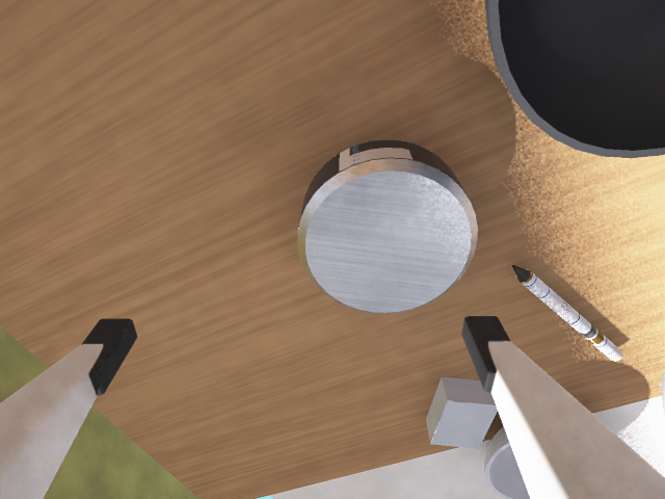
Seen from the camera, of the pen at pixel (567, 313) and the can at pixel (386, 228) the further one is the pen.
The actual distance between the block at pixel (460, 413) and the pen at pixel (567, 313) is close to 9.3 centimetres.
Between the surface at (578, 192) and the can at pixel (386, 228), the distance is 10.7 centimetres.
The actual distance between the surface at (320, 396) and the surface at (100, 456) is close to 43.6 centimetres.
